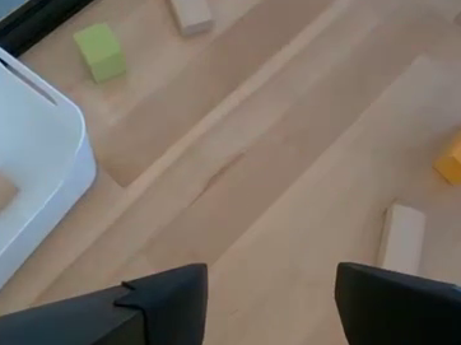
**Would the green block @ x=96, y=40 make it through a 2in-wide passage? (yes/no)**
Yes.

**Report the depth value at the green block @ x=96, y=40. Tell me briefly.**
The estimated depth of the green block @ x=96, y=40 from the camera is 0.33m.

